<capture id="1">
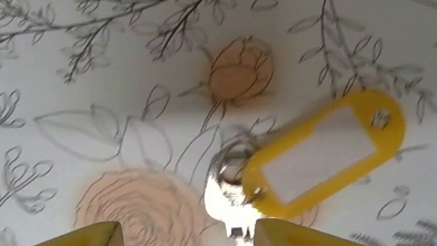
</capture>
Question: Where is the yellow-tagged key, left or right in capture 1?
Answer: right

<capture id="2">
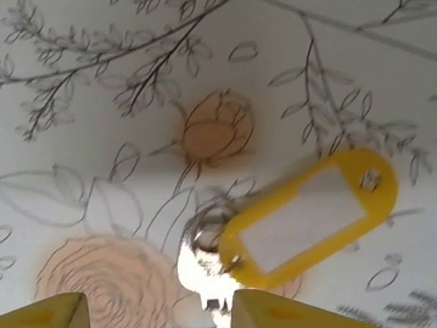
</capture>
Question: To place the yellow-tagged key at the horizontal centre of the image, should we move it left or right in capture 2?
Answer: left

